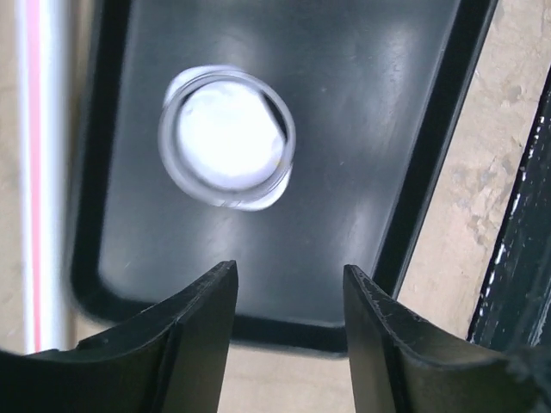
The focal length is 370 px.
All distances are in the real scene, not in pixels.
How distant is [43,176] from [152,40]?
10.9 cm

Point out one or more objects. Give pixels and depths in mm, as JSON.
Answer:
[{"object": "black tray", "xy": [386, 103], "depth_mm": 265}, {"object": "round white dumpling wrapper", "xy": [222, 133], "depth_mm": 262}]

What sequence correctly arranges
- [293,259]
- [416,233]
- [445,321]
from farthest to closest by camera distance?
[445,321]
[293,259]
[416,233]

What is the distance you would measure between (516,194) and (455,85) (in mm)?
115

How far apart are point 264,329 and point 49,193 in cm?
17.7

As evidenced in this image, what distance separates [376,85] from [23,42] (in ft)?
0.714

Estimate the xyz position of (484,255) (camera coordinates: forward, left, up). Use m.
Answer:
(0.306, -0.182, -0.043)

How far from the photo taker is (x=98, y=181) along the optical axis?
0.849 feet

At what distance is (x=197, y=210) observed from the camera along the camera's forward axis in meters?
0.277

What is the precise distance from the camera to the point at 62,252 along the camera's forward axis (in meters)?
0.256

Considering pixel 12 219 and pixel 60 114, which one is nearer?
pixel 60 114

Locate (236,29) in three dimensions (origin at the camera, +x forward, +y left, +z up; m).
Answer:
(0.246, 0.025, 0.116)

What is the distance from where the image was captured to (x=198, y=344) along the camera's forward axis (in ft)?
0.312

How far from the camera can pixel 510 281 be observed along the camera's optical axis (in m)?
0.311

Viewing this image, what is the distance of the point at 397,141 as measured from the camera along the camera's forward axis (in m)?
0.273

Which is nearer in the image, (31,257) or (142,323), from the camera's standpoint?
(142,323)

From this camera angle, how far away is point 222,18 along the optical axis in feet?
0.800

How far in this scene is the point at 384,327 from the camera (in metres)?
0.080
